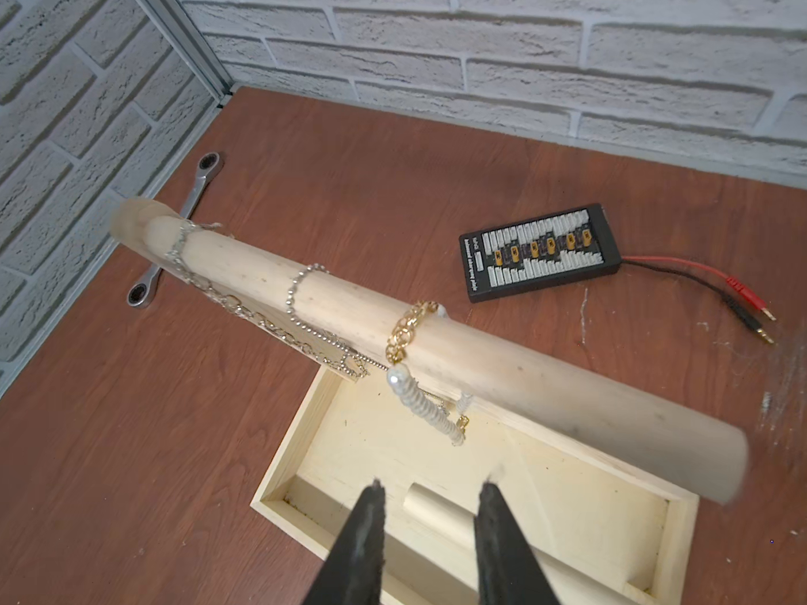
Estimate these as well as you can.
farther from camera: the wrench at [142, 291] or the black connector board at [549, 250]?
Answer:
the wrench
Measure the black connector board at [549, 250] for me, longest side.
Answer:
about 5.6 in
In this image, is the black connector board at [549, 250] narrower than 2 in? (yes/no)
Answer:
no
